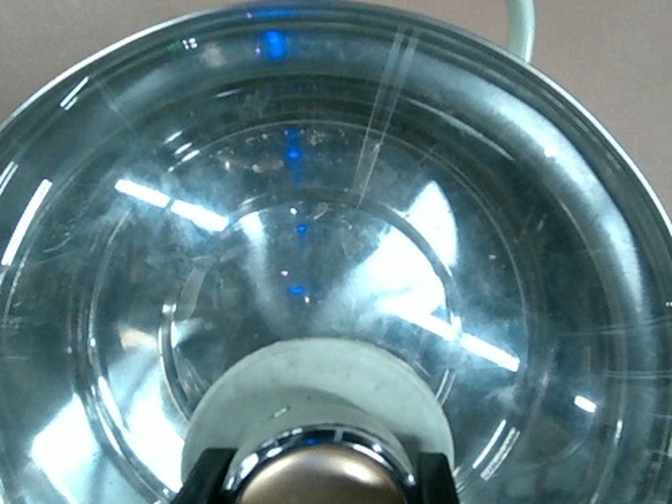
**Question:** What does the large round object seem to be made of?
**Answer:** It seems to be made of clear glass with a metal rim.

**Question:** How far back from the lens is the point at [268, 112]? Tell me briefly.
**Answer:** That's 18.7cm.

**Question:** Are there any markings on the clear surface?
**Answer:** Yes, it has concentric rings, along with smudges and bright reflections.

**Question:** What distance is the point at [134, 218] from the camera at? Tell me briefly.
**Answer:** I'd estimate 20.0cm.

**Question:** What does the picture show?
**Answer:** A close view from above of a shiny, round, see-through lid with a knob, resting above a pinkish-brown surface.

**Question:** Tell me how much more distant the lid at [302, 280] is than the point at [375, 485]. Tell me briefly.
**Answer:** 8.5cm more distance.

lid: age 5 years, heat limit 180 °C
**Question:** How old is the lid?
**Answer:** 5 years

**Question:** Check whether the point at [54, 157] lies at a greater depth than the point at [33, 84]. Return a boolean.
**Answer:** False

